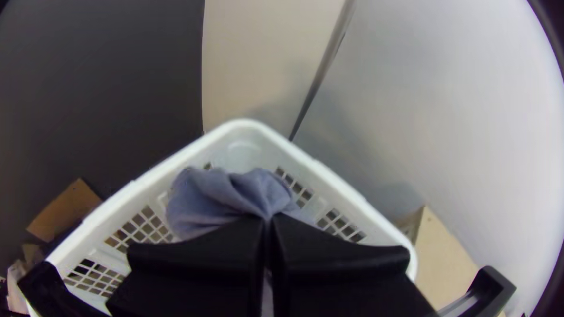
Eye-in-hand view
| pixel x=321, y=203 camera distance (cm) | 34 |
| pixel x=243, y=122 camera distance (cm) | 35 |
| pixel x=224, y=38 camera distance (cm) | 65 |
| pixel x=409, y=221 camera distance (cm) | 37 |
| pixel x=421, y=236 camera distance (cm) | 30 |
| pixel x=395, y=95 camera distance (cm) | 41 |
